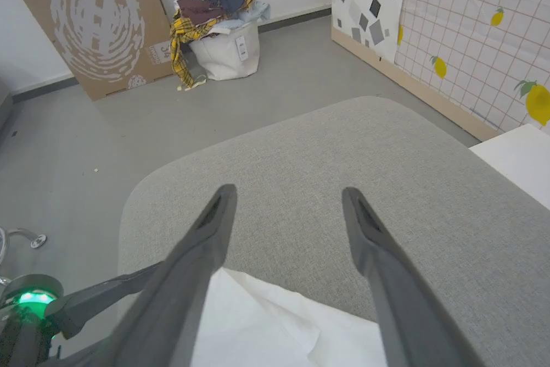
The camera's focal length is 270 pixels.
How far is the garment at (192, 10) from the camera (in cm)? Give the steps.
Actual span ≈ 14.9 cm
Edges: (181, 15), (211, 3)
Span in pixels = √((211 - 181)² + (15 - 3)²) = 32 px
Distance from the camera = focal length · actual span / span in pixels = 270 · 14.9 / 32 = 125.7 cm
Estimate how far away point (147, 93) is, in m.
1.55
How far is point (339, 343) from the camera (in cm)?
22.3
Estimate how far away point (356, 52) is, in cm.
141.5
